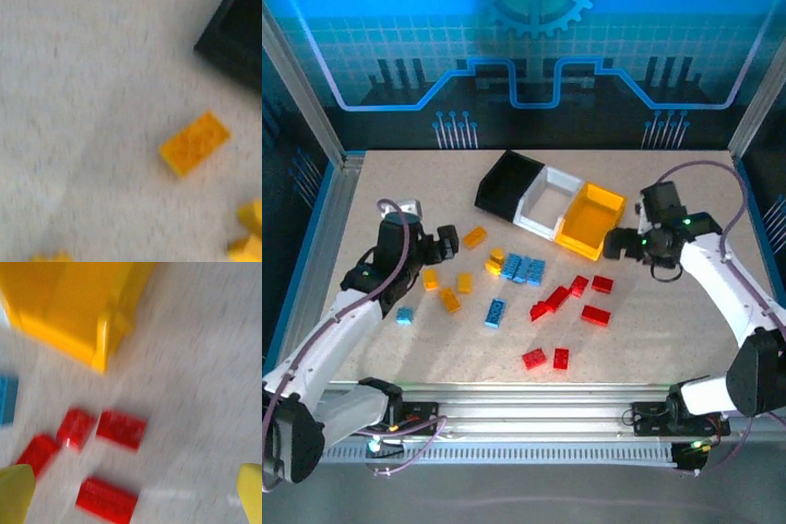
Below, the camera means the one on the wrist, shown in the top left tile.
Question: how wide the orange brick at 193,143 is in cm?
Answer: 3.2 cm

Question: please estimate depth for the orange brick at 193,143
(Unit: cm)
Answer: 30.0 cm

